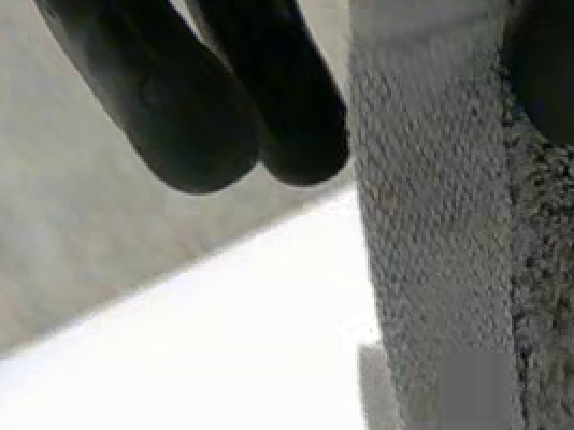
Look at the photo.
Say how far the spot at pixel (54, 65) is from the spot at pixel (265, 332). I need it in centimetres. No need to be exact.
Roughly 28 cm in a straight line.
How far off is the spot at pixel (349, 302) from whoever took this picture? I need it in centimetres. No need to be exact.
Somewhere near 50 cm.
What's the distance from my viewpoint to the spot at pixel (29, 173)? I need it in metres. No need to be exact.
I'd say 0.67 m.
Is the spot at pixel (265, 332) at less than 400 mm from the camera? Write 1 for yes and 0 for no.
0
